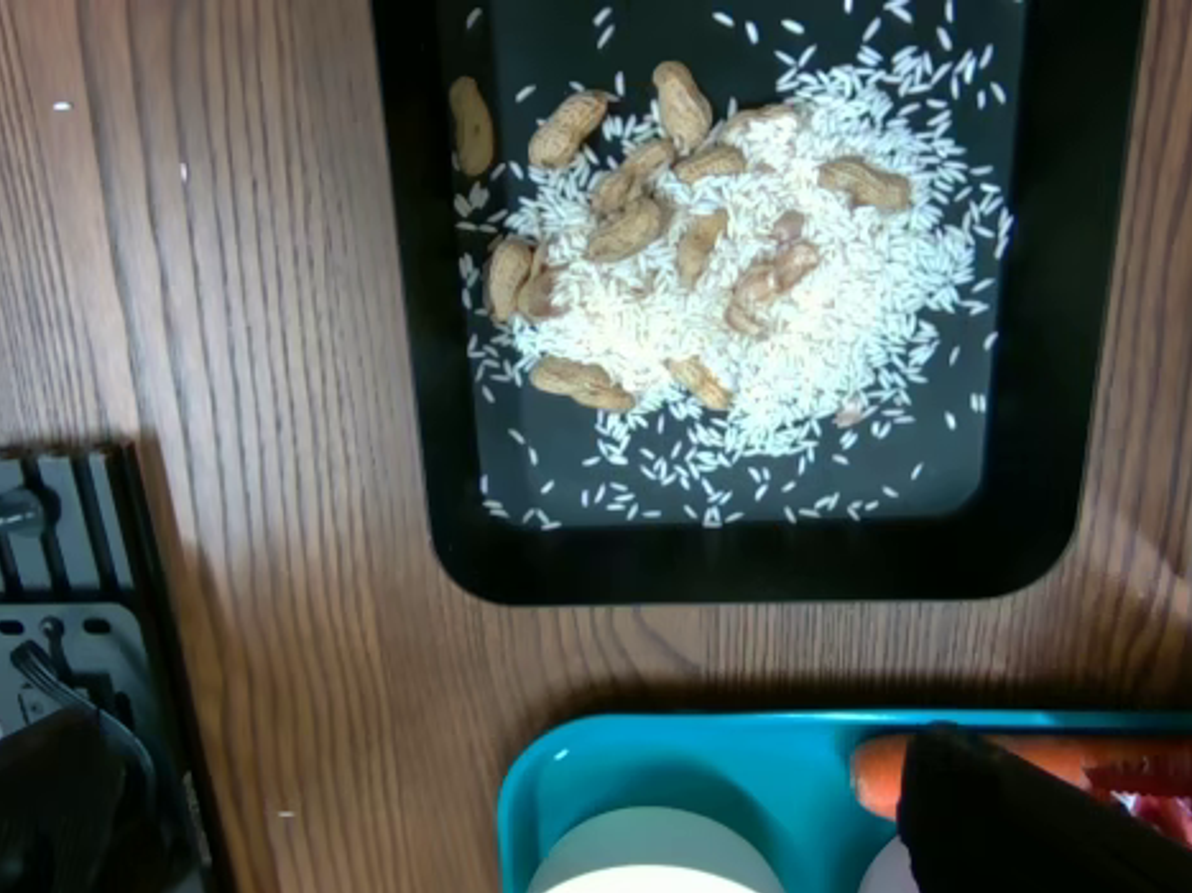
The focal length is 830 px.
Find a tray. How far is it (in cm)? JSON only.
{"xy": [930, 549], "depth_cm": 26.6}
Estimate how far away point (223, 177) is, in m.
0.273
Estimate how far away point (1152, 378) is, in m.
0.255
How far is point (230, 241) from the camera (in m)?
0.279
